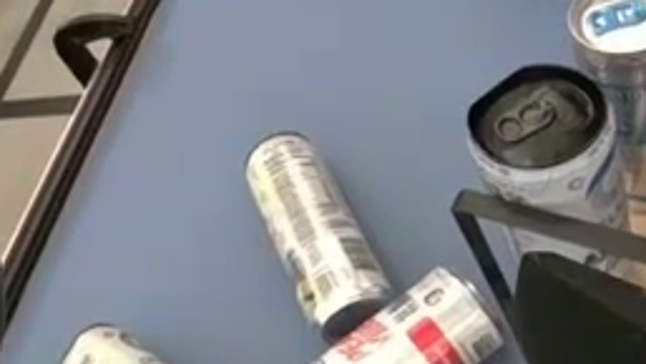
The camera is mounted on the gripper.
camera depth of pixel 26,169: 2.034 m
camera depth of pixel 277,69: 0.719 m
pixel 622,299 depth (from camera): 0.095 m
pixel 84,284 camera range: 0.660 m
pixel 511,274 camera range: 0.415 m
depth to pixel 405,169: 0.608 m
